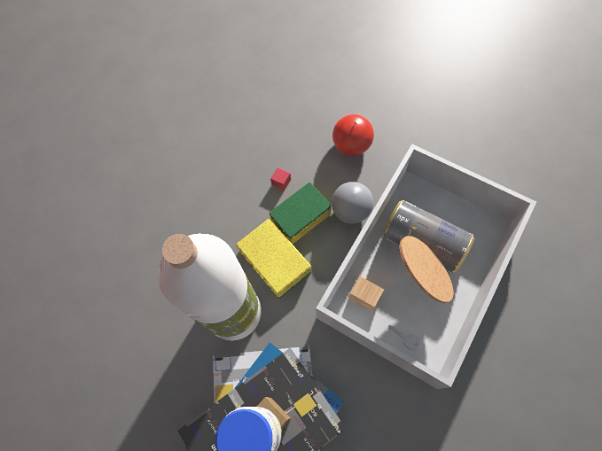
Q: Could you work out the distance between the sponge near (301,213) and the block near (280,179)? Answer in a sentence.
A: The estimated distance from the block near (280,179) to the sponge near (301,213) is 76 millimetres.
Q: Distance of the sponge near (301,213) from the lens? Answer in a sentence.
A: The camera sees the sponge near (301,213) at a depth of 747 millimetres.
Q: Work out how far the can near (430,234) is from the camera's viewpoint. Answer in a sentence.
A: From the lens, the can near (430,234) is about 694 millimetres away.
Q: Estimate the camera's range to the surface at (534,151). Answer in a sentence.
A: The distance from the camera to the surface at (534,151) is 814 millimetres.
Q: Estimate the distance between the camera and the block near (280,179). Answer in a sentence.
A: In this image, the depth of the block near (280,179) is roughly 783 millimetres.
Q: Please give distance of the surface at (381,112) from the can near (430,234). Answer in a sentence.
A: The straight-line distance between the surface at (381,112) and the can near (430,234) is 273 millimetres.
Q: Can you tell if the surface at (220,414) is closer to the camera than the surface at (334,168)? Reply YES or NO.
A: YES
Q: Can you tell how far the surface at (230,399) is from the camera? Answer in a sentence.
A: The z-distance from the camera to the surface at (230,399) is 648 millimetres.
